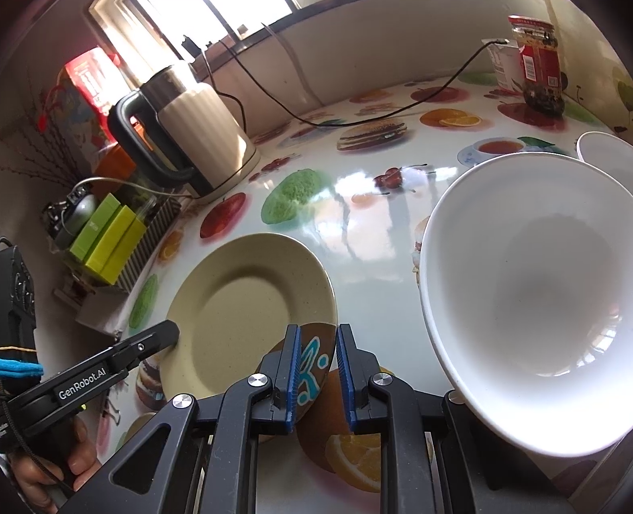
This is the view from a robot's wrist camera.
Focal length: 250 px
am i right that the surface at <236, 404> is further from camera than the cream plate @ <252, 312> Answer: nope
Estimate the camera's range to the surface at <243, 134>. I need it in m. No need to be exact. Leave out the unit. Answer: 0.37
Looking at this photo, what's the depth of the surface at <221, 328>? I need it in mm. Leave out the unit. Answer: 160
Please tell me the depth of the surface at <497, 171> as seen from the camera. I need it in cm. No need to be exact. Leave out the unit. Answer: 7
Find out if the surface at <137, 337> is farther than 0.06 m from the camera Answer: yep
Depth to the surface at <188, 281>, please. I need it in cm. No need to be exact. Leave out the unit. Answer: 18
